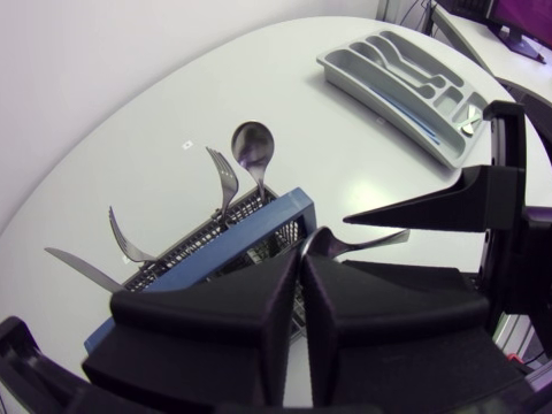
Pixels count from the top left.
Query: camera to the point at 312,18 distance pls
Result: roughly 0.667 m
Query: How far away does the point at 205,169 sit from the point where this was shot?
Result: roughly 0.441 m
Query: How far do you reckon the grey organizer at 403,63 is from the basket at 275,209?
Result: roughly 0.583 m
